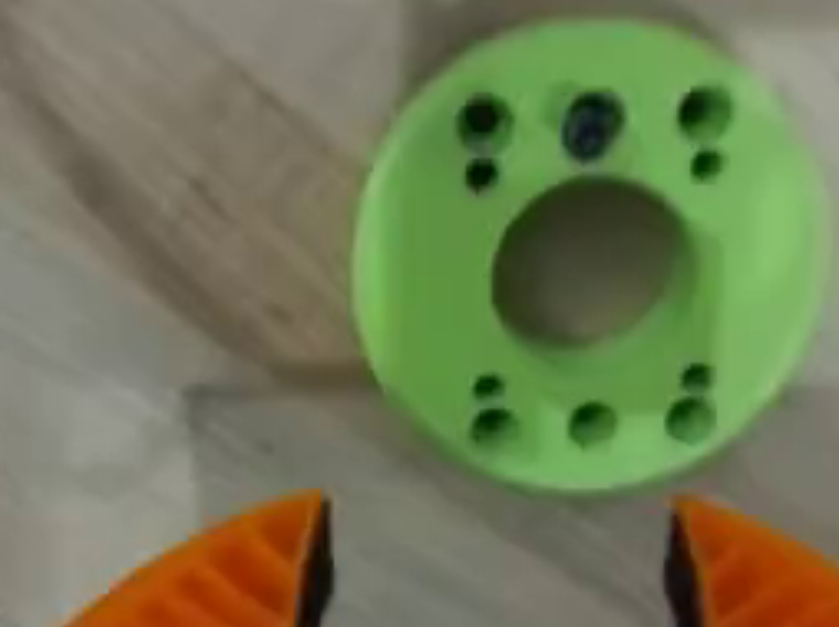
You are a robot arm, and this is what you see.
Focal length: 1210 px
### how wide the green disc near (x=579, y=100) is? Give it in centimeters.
8.7cm

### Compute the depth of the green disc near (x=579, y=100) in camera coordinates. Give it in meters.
0.210m

